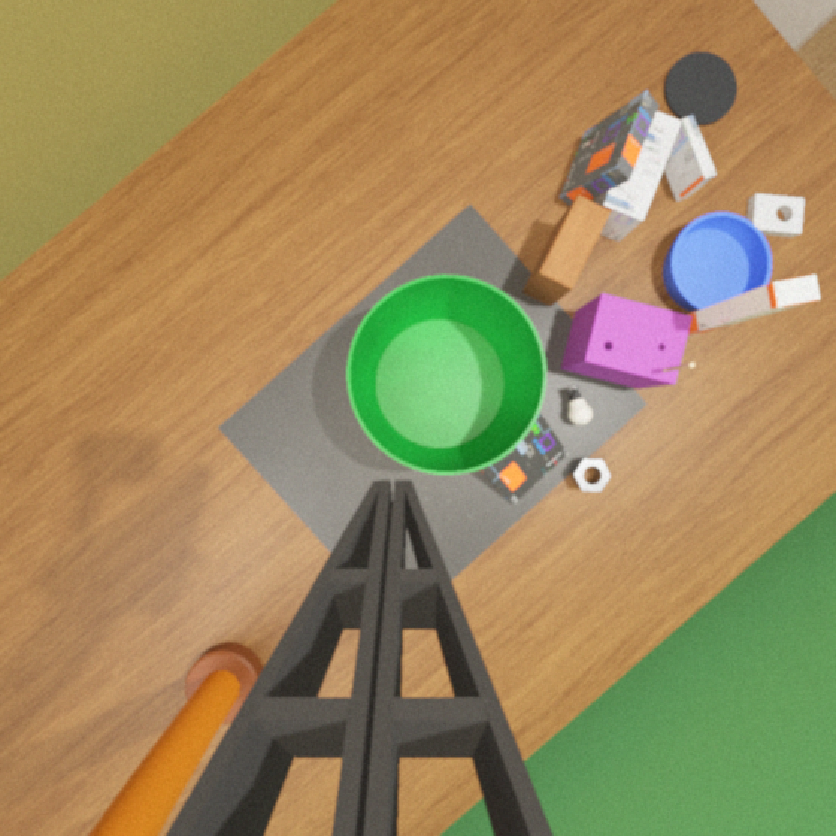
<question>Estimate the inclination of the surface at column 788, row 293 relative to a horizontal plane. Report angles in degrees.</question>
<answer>0</answer>
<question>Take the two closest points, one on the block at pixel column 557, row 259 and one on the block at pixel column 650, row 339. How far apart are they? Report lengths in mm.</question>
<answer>31</answer>
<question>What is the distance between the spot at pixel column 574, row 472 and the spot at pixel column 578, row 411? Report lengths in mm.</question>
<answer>76</answer>
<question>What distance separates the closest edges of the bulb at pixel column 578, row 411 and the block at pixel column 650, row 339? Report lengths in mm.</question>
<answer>18</answer>
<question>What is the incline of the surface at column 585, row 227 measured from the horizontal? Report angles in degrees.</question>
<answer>0</answer>
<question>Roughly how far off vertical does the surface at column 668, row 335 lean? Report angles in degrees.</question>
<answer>90</answer>
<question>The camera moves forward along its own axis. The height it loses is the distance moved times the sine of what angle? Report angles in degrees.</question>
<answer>89</answer>
